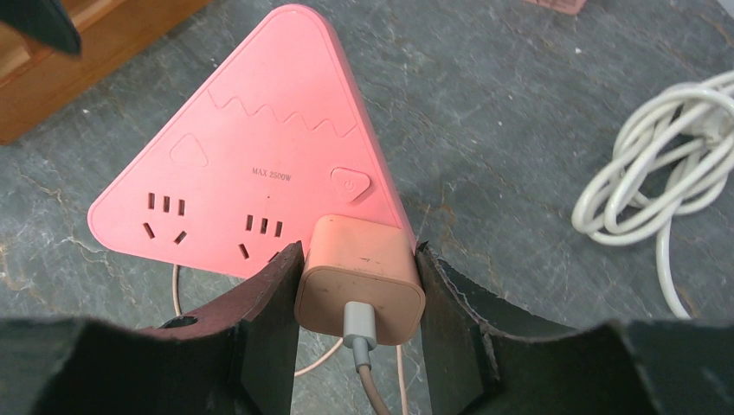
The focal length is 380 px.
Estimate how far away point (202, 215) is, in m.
0.157
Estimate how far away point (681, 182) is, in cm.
25.4
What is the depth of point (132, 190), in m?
0.153
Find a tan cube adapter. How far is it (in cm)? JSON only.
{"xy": [360, 270], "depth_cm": 12.0}
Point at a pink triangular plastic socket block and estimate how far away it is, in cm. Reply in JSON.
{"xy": [263, 160], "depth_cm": 14.8}
